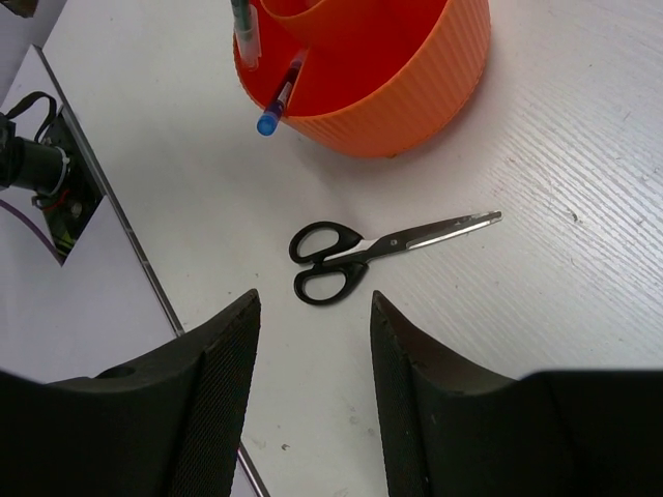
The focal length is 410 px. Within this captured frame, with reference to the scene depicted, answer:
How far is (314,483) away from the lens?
0.297 m

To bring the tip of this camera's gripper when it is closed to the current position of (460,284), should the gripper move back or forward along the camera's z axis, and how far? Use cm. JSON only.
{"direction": "forward", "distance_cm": 11.1}

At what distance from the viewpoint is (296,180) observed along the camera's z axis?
0.341 metres

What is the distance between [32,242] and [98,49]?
11.41 inches

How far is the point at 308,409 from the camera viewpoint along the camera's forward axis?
0.307 meters

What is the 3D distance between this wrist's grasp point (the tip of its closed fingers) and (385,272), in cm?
14.5

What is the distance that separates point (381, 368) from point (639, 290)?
0.179 meters

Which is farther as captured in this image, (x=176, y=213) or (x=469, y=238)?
(x=176, y=213)

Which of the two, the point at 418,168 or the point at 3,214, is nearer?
the point at 418,168

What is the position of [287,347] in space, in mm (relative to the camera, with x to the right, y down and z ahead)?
(-35, 74, 324)

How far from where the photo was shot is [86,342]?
1.558ft

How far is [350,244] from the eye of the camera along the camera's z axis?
30.1 centimetres

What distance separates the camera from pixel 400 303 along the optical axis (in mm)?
280

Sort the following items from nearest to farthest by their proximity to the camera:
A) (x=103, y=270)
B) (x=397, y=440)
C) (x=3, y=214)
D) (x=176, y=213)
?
(x=397, y=440)
(x=176, y=213)
(x=103, y=270)
(x=3, y=214)

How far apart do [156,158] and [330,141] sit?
0.907 ft

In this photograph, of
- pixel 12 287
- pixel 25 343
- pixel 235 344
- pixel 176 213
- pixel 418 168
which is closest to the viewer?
pixel 235 344

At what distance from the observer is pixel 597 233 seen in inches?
8.82

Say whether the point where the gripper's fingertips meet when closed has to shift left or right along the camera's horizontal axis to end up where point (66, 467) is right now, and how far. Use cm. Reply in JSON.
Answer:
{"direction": "left", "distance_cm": 2.4}

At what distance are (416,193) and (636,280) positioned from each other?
0.136 m

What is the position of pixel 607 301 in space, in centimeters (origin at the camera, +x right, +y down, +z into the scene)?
(15.0, 2.6, 21.8)

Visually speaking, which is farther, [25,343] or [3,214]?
[3,214]

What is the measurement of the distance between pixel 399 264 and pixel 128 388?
0.236 meters

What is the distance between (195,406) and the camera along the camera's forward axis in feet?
0.254

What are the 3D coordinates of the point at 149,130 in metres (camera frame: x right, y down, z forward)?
(-0.210, -0.143, 0.464)

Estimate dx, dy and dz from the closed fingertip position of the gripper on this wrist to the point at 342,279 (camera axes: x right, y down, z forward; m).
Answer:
(0.014, 0.002, 0.155)

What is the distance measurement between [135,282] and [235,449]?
1.243 ft

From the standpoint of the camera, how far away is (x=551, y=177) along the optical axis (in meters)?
0.240
